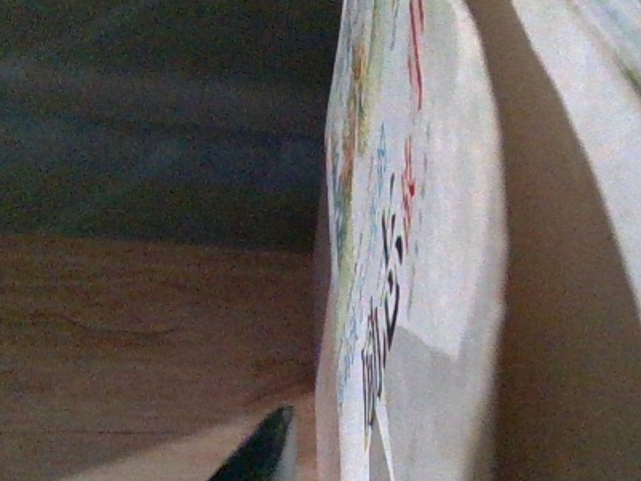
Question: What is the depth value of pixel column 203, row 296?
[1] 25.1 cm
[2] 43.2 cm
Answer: 2

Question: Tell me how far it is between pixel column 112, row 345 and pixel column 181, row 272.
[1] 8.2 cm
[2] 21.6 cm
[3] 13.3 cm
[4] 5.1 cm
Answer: 1

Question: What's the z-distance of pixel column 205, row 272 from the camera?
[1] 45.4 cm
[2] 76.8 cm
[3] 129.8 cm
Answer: 1

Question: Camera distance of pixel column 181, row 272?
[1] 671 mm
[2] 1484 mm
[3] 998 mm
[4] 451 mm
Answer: 4

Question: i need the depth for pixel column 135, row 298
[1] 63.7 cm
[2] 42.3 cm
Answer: 2

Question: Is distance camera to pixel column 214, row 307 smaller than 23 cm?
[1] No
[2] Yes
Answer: 1

